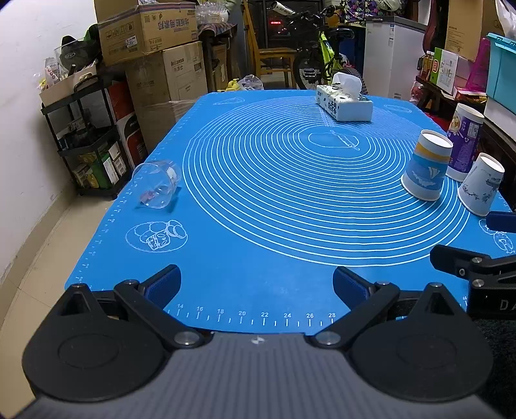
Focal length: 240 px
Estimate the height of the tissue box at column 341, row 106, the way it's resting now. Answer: 2 inches.
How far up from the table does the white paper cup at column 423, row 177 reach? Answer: 3 inches.
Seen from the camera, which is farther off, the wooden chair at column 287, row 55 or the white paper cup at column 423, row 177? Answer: The wooden chair.
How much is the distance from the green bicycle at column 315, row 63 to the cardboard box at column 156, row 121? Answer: 46 inches.
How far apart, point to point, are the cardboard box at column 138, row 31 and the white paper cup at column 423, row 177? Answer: 41 inches.
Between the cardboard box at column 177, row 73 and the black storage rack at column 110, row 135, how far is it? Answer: 17 inches.
